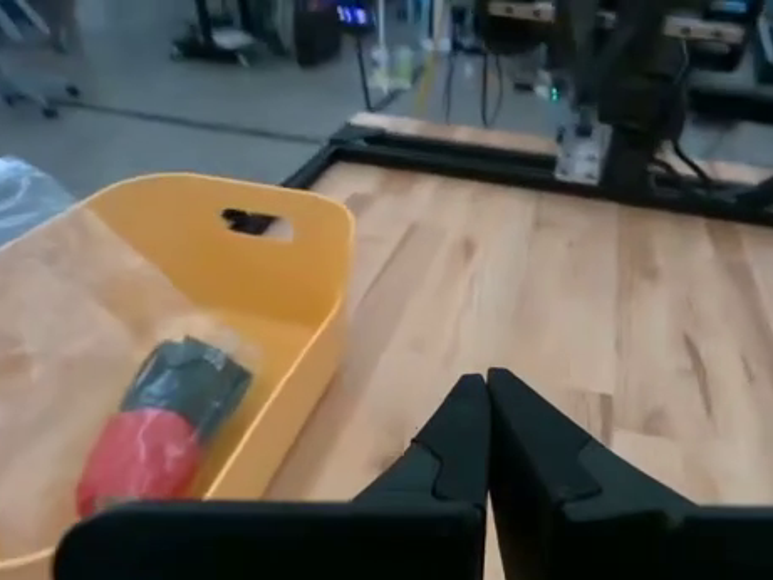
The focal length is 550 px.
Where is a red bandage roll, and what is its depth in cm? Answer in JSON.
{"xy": [134, 461], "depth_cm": 29.5}
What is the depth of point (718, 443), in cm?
38.4
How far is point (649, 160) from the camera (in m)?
0.631
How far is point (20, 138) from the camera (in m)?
2.942
